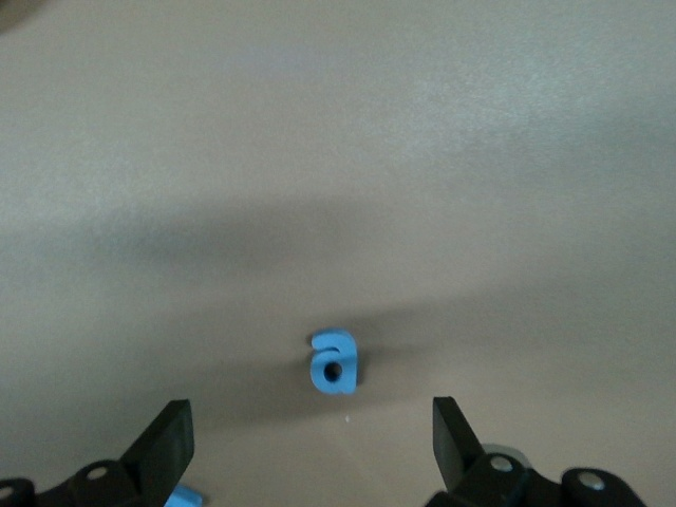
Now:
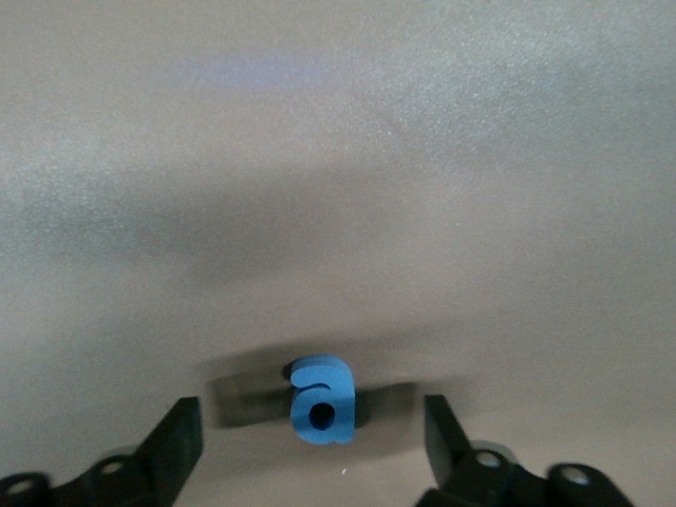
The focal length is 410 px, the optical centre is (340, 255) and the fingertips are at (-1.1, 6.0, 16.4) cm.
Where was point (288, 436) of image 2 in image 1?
[307, 385]
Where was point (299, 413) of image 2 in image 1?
[316, 369]
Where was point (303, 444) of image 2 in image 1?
[318, 393]
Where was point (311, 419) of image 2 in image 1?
[324, 374]
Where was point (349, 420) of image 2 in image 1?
[352, 376]
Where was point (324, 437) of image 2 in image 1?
[334, 388]
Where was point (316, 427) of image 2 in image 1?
[328, 380]
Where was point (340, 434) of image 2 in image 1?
[346, 386]
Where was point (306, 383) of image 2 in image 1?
[322, 347]
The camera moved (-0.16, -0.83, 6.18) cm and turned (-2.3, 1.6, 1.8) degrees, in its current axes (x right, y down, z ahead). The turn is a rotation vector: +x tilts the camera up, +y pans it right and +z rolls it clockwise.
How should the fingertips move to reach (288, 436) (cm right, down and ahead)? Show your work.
In image 1: (307, 385)
Lens distortion: small
Corrected for the turn = (307, 385) rotated by (2.3, -1.6, -1.8) degrees = (300, 369)
Parallax in y = 369 − 436 = -67 px
Pixels from centre = 369 − 255 = 114 px
Depth = (focal length × move down − pixels from centre × move ahead) / parallax = (410 × (-0.83) − 114 × 6.18) / (-67) = (-340.3 − 704.52) / (-67) = -1044.82 / (-67) = 15.6 cm
Right of the camera = (x − centre x) × depth / focal length = (288 − 340) × 15.6 / 410 = -2.0 cm
Down from the camera = (y − centre y) × depth / focal length = (436 − 255) × 15.6 / 410 = 6.9 cm
From the fingertips = (right, down, depth) − fingertips = (-2.0, 6.9, 15.6) − (-1.1, 6.0, 16.4) = (-0.9, 0.9, -0.8) cm
If I closed now, would that point be between the fingertips? yes
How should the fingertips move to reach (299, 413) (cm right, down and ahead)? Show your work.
In image 1: (316, 369)
Lens distortion: small
Corrected for the turn = (316, 369) rotated by (2.3, -1.6, -1.8) degrees = (308, 353)
Parallax in y = 353 − 413 = -60 px
Pixels from centre = 353 − 255 = 98 px
Depth = (focal length × move down − pixels from centre × move ahead) / parallax = (410 × (-0.83) − 98 × 6.18) / (-60) = (-340.3 − 605.64) / (-60) = -945.94 / (-60) = 15.8 cm
Right of the camera = (x − centre x) × depth / focal length = (299 − 340) × 15.8 / 410 = -1.6 cm
Down from the camera = (y − centre y) × depth / focal length = (413 − 255) × 15.8 / 410 = 6.1 cm
From the fingertips = (right, down, depth) − fingertips = (-1.6, 6.1, 15.8) − (-1.1, 6.0, 16.4) = (-0.5, 0.1, -0.6) cm
If I closed now, would that point be between the fingertips? yes
